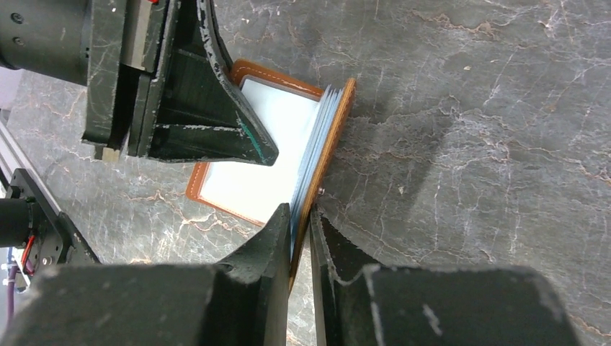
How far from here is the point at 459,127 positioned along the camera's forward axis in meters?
0.17

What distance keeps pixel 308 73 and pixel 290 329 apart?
0.577 ft

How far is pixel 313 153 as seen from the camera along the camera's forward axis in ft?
0.47

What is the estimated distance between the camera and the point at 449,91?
172 millimetres

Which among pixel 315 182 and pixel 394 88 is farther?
pixel 394 88

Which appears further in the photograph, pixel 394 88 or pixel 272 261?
pixel 394 88

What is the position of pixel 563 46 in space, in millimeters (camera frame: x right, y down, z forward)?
(124, -61, 148)

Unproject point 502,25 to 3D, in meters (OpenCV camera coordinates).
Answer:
(0.104, -0.078, 0.162)

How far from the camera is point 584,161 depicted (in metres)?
0.14

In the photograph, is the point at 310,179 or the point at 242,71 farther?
the point at 242,71

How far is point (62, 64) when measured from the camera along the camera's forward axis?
12.7 cm

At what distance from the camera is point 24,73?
0.50 meters

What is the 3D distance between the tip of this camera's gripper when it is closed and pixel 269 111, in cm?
7.0

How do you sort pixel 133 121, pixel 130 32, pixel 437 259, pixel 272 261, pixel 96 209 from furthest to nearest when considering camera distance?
pixel 96 209, pixel 437 259, pixel 133 121, pixel 130 32, pixel 272 261

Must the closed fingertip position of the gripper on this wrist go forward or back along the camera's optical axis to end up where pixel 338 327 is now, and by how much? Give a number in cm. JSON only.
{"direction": "back", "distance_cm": 9.3}

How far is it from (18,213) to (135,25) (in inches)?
16.15

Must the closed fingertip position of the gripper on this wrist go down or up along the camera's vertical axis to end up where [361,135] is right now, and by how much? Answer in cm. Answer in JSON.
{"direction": "up", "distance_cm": 4.1}

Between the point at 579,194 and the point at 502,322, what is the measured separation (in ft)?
0.50

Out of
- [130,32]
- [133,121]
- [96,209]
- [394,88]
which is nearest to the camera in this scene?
[130,32]

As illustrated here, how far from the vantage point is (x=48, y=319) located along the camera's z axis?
31 millimetres

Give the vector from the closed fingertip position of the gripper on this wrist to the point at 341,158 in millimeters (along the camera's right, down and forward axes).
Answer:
(26, -27, 52)

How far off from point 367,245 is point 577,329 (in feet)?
0.33

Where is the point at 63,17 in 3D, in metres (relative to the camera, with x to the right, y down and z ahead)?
(-0.092, -0.060, 0.118)

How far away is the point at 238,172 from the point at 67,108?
0.36 meters

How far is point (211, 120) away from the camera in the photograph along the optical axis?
0.563 ft

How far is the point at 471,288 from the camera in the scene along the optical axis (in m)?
0.03

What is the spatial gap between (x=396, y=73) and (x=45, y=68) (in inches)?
6.90
